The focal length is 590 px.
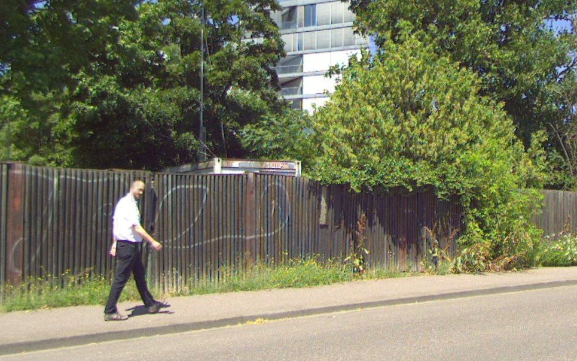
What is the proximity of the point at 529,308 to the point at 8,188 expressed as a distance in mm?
7892

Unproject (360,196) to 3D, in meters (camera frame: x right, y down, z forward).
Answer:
(1.58, 0.34, 12.69)

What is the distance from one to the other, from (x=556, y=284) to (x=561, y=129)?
10586 millimetres

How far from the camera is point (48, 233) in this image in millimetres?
9201

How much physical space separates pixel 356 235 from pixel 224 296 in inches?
147

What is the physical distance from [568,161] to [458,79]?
20.2 feet

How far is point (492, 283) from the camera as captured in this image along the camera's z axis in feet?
36.5

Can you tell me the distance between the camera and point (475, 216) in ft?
48.6

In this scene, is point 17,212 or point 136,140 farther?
point 136,140

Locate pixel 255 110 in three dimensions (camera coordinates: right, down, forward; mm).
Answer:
(-1885, -3916, 34594)

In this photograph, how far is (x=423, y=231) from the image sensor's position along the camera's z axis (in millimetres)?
13861

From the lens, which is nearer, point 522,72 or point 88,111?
point 522,72

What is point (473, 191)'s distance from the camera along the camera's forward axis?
14597 mm

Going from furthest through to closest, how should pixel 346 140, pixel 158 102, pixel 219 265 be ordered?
pixel 158 102 → pixel 346 140 → pixel 219 265

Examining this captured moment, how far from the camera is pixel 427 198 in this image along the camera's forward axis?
1391cm

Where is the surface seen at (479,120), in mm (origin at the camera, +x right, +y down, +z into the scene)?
(5963, -1796, 18004)

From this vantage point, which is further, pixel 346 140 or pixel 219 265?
pixel 346 140

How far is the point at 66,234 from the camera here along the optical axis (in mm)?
9325

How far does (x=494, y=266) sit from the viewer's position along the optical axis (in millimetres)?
13707

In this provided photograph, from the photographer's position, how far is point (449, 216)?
14319 mm

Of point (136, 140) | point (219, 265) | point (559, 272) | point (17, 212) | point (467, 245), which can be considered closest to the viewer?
point (17, 212)

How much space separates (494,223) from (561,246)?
7.08 feet

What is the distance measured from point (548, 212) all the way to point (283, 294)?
1057 cm
